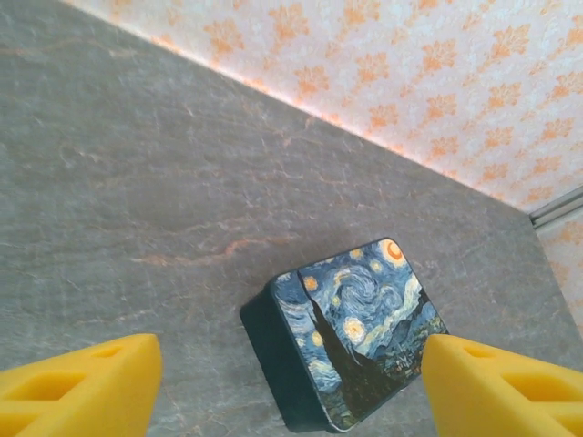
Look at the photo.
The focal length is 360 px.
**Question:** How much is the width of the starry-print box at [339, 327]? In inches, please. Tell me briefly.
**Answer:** The starry-print box at [339, 327] measures 5.0 in across.

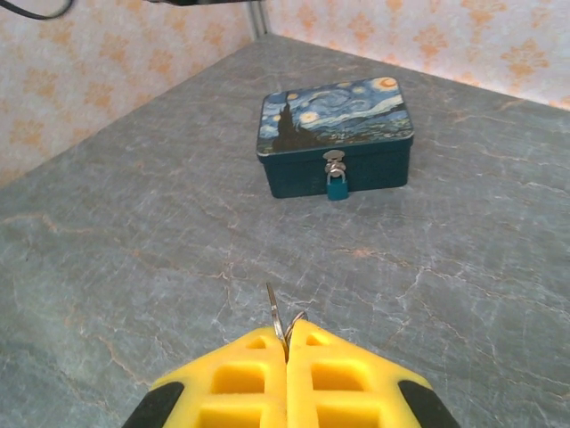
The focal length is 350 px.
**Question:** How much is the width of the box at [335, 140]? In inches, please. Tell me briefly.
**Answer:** The box at [335, 140] measures 6.6 in across.

